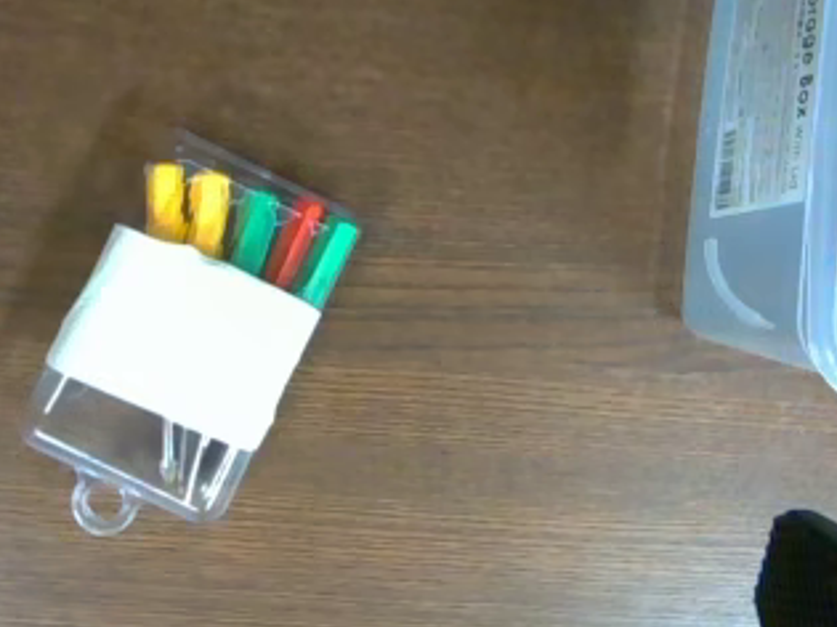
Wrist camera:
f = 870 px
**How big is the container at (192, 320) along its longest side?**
around 0.135m

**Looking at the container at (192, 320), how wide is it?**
around 0.068m

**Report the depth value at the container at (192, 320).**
around 0.265m

